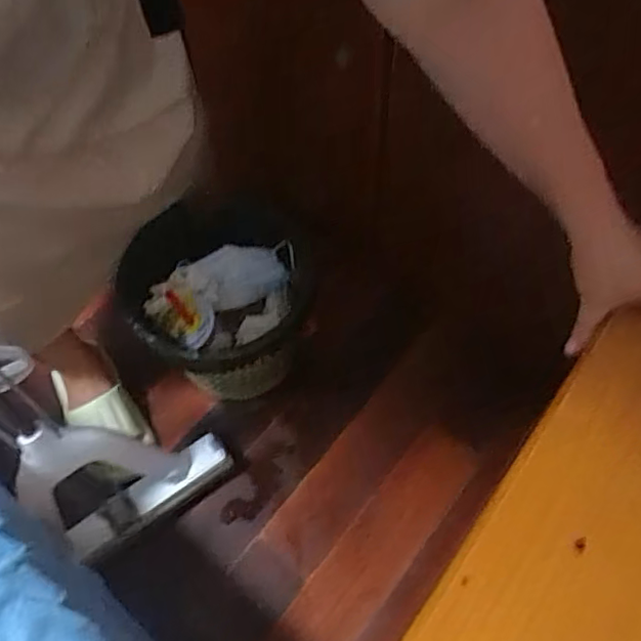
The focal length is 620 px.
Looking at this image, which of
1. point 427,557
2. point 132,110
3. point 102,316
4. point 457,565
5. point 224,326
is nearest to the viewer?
point 457,565

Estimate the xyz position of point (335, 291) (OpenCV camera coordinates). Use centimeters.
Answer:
(2.5, -4.8, 102.3)

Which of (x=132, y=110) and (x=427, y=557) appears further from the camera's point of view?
(x=427, y=557)

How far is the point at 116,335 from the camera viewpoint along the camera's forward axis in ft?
3.577

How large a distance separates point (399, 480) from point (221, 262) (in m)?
0.429

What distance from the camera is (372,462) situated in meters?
0.955

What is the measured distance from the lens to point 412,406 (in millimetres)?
929

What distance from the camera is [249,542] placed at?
2.963 ft

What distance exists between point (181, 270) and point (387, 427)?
1.309ft

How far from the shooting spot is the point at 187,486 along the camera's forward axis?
0.906 m

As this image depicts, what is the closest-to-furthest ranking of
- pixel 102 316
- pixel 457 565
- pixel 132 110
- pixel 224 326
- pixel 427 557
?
pixel 457 565
pixel 132 110
pixel 427 557
pixel 224 326
pixel 102 316

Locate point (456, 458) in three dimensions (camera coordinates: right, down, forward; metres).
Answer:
(0.191, 0.194, 0.872)

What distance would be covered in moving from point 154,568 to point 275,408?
328mm

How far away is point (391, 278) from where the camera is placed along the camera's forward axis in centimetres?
95.2

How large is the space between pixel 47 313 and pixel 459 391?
0.555 meters

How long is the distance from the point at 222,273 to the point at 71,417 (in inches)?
12.57

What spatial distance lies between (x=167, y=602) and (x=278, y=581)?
0.227 metres

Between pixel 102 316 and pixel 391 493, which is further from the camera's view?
pixel 102 316

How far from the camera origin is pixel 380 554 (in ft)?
3.017

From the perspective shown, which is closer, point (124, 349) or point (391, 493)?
point (391, 493)

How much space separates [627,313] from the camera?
51.2 centimetres

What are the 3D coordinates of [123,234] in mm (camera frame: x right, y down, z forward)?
(-262, -114, 822)

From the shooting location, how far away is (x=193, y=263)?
954 mm
